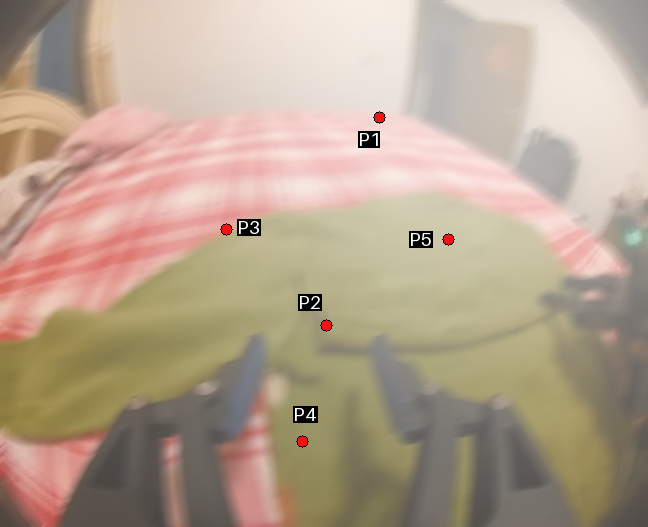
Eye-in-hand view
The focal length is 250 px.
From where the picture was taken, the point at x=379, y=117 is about 999 mm away.
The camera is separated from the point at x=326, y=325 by 157 mm.
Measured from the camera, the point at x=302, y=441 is 113 mm away.
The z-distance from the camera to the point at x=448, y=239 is 256 mm.
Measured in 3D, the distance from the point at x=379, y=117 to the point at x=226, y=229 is 1109 mm.
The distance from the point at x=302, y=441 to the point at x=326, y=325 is 74 mm.
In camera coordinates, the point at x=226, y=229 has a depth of 260 mm.
